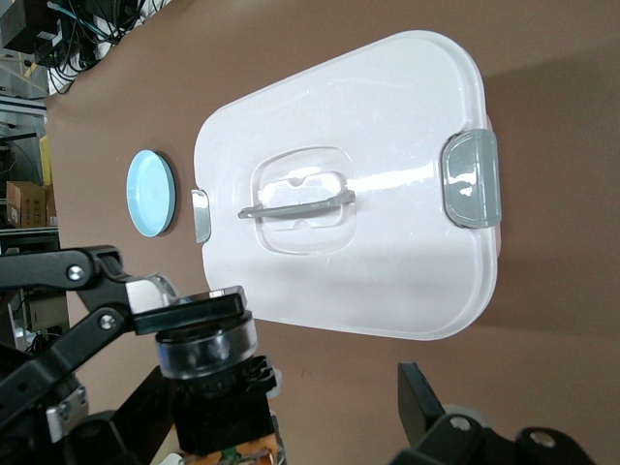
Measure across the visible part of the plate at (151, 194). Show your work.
Actual size ≈ 18.1 cm
Edge pixels: (151, 151), (151, 236)
Size in pixels = 236 - 151 = 85 px
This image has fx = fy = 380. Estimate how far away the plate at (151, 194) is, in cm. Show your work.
Depth = focal length * actual size / size in pixels = 380 * 18.1 / 85 = 80.9 cm
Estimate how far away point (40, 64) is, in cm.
110.7
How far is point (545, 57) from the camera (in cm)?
34.9
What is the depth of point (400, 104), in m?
0.281
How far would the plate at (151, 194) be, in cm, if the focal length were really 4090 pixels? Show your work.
Depth = focal length * actual size / size in pixels = 4090 * 18.1 / 85 = 870.9 cm
